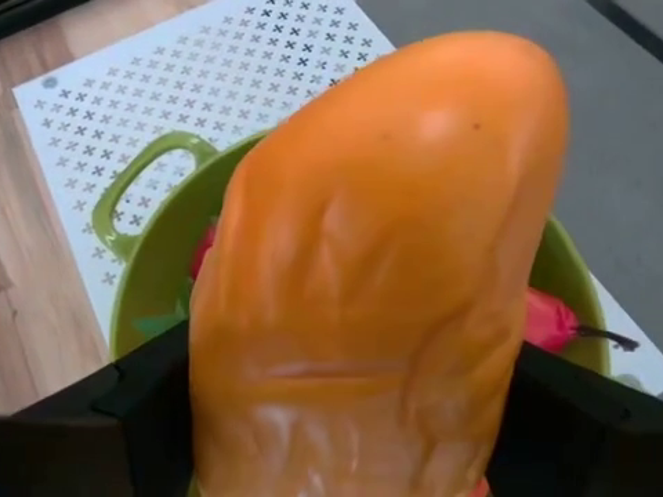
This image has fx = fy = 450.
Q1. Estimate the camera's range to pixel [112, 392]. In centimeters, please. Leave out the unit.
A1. 6.1

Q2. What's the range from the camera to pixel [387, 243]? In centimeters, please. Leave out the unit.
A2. 6.3

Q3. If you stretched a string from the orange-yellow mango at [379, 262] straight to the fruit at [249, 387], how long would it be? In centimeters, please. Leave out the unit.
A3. 2.7

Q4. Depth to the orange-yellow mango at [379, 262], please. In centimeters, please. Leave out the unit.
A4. 6.3

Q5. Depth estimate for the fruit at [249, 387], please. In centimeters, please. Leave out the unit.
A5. 6.7

